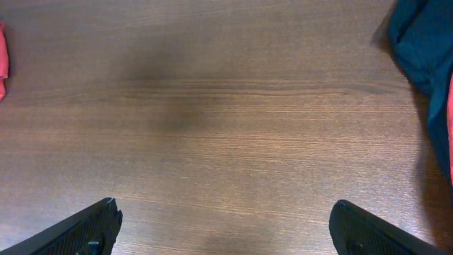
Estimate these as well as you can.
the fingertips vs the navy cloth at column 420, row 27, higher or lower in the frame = lower
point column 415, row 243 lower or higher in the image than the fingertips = lower
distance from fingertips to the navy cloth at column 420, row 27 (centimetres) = 38.6
